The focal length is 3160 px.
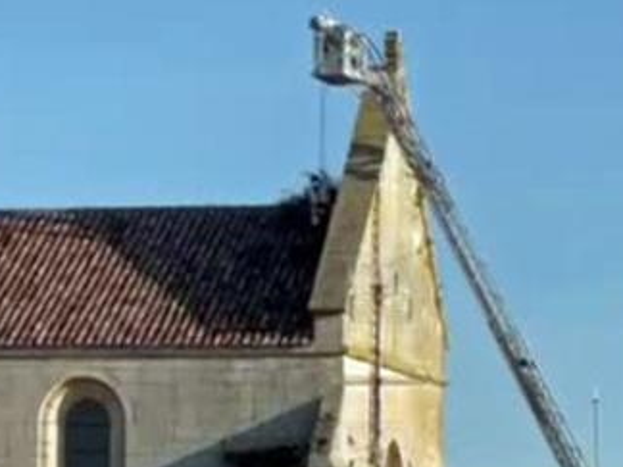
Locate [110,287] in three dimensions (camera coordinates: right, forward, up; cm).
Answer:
(-366, 5753, -98)

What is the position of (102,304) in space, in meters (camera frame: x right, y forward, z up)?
(-3.77, 57.06, -1.29)

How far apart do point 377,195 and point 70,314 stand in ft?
20.0

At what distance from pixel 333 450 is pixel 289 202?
6458 mm

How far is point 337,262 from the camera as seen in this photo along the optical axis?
2210 inches

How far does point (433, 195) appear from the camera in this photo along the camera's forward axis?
61.3 meters

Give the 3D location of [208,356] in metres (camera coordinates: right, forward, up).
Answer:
(-1.82, 55.81, -2.17)

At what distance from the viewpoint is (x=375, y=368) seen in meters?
57.7

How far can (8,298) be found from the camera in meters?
57.5

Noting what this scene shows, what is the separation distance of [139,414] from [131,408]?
174 mm

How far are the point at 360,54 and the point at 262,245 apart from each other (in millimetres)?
4209

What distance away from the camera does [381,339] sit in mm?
58385

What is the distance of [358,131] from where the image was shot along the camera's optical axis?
59.0 meters

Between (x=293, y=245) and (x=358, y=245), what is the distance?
1805 mm

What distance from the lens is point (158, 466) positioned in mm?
56022

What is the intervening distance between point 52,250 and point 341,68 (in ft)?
20.9

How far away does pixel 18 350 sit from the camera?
5616 cm

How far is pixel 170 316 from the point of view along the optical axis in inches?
2226
